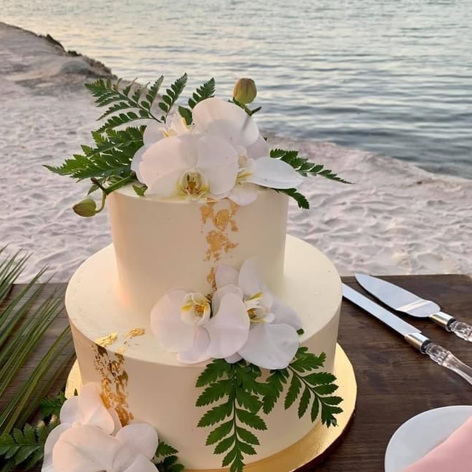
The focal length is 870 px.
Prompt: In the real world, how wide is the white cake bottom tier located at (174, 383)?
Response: About 0.224 m across.

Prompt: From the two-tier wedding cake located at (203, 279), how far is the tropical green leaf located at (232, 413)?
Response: It comes to 0.113 m.

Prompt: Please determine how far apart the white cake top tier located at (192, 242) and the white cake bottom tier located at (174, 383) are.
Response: It's about 0.116 m.

